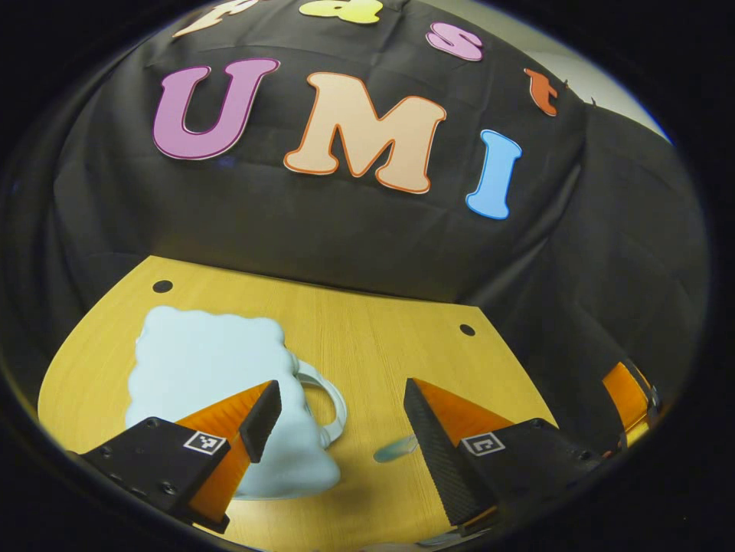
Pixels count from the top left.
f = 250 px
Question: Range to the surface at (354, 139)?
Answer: 445 millimetres.

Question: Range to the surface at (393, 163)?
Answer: 485 millimetres.

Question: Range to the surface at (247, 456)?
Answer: 61 millimetres.

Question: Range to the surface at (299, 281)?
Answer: 623 millimetres.

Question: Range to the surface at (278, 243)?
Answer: 559 millimetres.

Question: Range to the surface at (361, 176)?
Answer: 499 millimetres.

